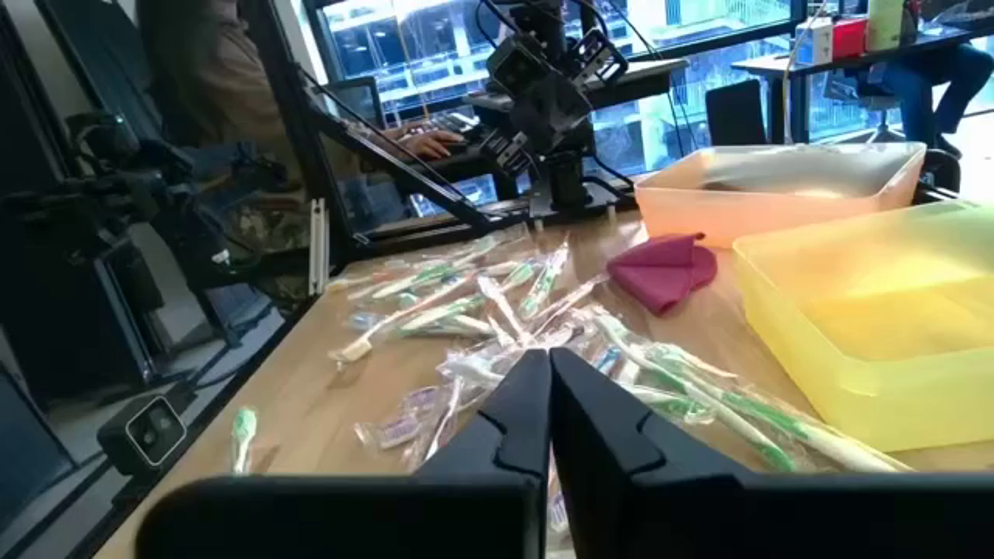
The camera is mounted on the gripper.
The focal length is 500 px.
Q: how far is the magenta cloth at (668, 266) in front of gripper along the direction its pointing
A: about 38.9cm
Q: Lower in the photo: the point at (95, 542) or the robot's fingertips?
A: the point at (95, 542)
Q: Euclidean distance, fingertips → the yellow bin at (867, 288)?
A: about 41.3cm
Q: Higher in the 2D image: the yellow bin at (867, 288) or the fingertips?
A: the yellow bin at (867, 288)
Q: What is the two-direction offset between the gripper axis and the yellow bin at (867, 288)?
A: right: 28.4cm / down: 9.5cm
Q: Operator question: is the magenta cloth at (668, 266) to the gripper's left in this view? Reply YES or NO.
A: NO
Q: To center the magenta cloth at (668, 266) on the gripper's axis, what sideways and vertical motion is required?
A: right: 15.3cm / down: 11.2cm
